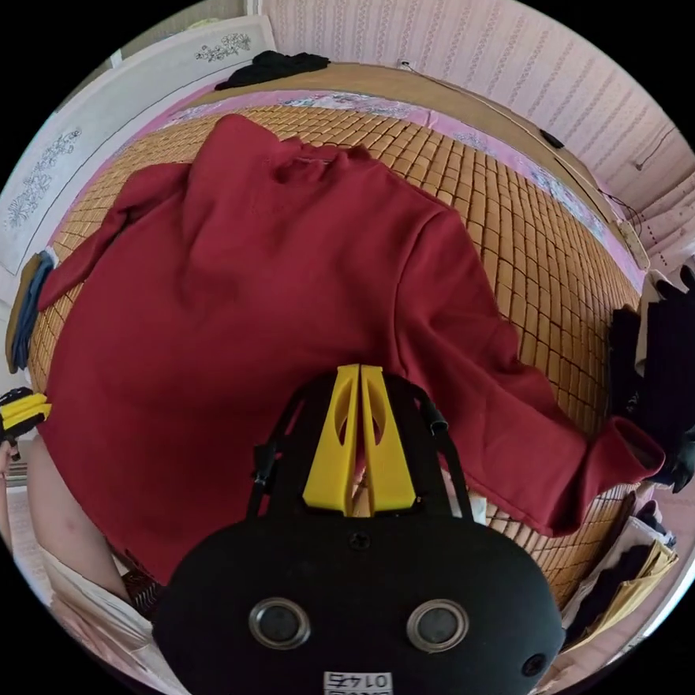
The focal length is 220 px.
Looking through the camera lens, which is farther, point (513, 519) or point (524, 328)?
point (524, 328)

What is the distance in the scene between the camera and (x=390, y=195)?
0.21 metres

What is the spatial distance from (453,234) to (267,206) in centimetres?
20.3

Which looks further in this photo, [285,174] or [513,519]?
[285,174]

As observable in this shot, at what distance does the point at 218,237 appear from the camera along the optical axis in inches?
7.76

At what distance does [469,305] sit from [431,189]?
0.17 meters

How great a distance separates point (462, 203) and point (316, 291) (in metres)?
0.23

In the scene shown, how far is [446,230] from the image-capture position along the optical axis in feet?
0.66

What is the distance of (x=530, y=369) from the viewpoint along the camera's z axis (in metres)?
0.17

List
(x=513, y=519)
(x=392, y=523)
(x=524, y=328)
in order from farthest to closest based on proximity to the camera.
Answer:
(x=524, y=328) → (x=513, y=519) → (x=392, y=523)

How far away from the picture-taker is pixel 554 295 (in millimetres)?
206

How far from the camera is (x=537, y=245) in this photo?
8.93 inches

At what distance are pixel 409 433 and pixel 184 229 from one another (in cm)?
29.9

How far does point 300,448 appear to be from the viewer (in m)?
0.07

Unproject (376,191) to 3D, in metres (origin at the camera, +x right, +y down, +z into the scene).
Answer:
(0.030, -0.178, 0.217)

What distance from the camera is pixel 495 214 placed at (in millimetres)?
231

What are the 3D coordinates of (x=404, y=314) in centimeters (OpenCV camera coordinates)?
(4.5, -2.7, 17.4)

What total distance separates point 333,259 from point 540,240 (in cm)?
31.1

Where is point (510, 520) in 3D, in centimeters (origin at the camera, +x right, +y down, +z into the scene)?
(15.9, 16.7, 13.6)

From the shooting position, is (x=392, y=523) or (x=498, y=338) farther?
(x=498, y=338)

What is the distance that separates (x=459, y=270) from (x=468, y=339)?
2.86 inches

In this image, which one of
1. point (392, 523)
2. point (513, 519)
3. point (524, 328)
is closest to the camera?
point (392, 523)

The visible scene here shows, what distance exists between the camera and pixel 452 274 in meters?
0.19
